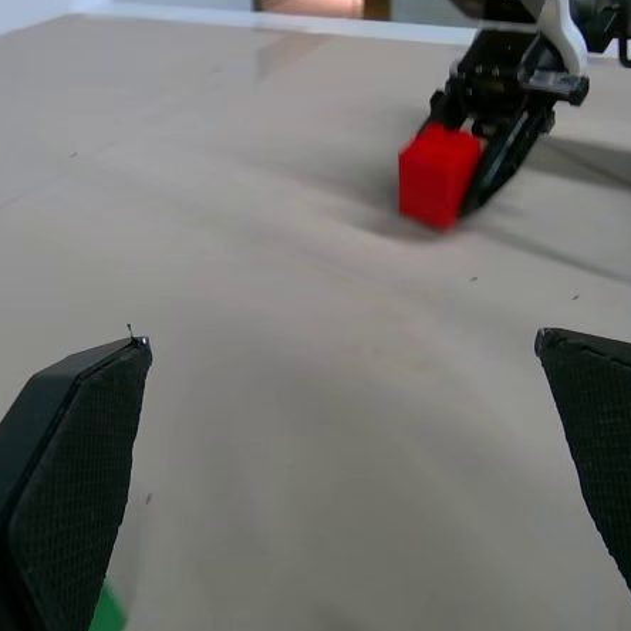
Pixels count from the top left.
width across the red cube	3.9 centimeters
